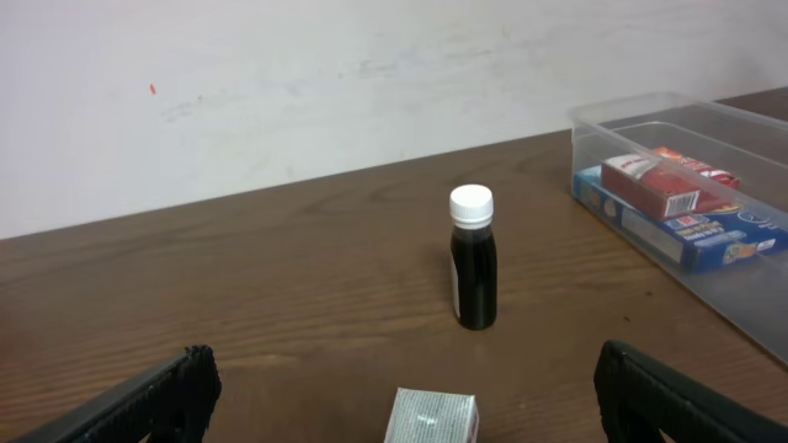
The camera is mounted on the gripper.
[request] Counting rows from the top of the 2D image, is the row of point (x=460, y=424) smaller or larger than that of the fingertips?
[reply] larger
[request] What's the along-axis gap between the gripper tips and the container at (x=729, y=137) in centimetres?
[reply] 30.8cm
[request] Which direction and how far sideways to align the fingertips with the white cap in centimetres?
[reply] right 5.2cm
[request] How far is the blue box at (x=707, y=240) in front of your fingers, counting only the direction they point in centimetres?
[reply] 18.9cm
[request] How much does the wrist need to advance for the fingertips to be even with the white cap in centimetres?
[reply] 18.7cm
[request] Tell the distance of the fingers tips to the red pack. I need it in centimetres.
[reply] 34.8cm
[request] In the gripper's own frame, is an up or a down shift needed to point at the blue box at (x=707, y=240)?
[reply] down
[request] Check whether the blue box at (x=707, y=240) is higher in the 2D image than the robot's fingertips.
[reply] yes
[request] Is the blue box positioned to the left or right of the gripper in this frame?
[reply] right
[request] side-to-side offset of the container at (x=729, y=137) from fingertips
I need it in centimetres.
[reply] right 31.9cm
